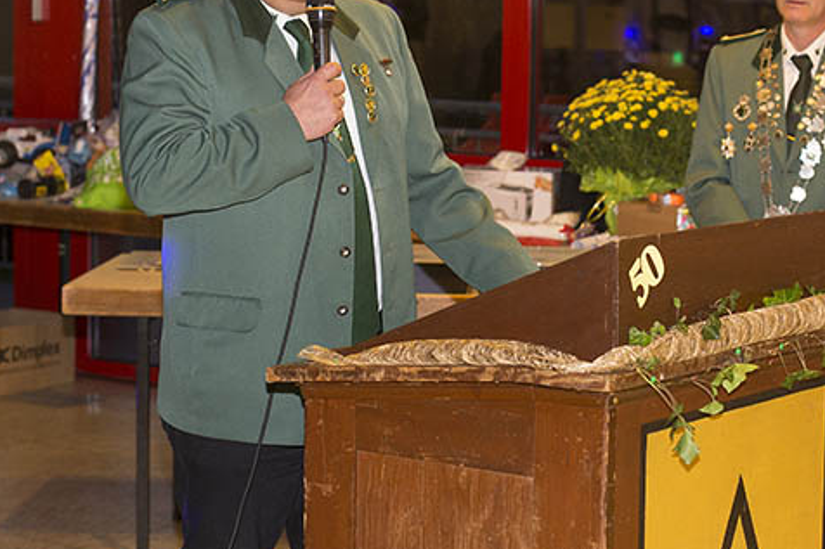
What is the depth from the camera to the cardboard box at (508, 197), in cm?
600.8
